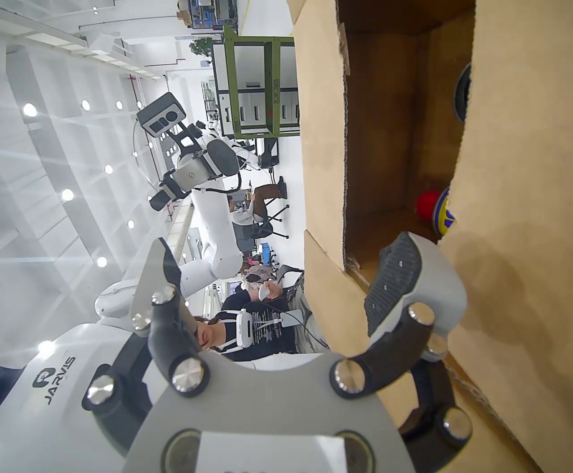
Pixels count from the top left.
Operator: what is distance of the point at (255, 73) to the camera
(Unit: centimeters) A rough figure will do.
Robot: 160 centimeters or so.
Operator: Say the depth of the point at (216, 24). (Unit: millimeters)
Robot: Maybe 4416 millimeters.
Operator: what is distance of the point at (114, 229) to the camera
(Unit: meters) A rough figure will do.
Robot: The camera is 4.78 meters from the point at (114, 229).
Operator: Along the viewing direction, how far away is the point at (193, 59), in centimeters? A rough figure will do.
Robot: 517 centimeters, roughly.
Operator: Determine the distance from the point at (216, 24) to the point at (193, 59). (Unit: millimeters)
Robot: Somewhere around 1112 millimeters.
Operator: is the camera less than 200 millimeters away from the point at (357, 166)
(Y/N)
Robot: N.
